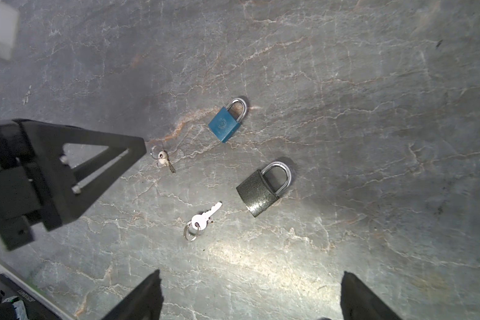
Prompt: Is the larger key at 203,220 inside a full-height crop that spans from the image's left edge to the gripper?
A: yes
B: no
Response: A: yes

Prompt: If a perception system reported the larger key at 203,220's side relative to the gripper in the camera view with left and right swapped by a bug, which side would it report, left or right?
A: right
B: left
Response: A: right

